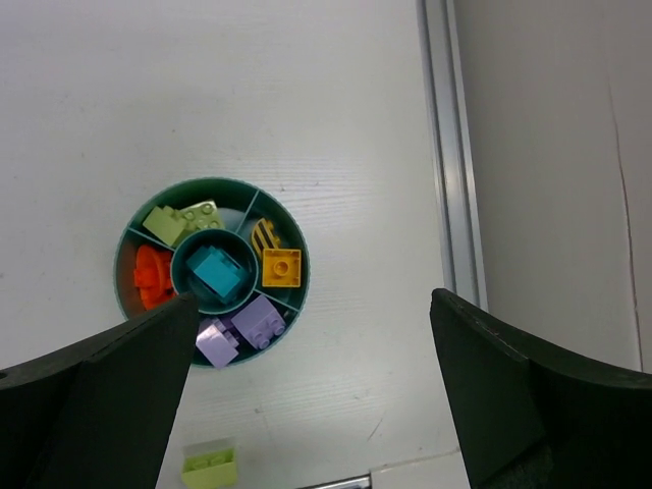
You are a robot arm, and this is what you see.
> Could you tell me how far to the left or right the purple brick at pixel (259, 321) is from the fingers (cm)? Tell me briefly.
Roughly 4.7 cm to the left.
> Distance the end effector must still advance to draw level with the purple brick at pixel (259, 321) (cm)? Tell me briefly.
About 7.3 cm along the axis.
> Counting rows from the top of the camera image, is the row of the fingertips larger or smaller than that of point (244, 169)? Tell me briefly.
The row number is larger for the fingertips.
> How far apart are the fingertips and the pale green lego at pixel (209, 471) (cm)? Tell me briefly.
Something like 30.1 cm.
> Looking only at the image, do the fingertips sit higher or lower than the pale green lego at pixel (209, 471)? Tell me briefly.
The fingertips are higher in the image.
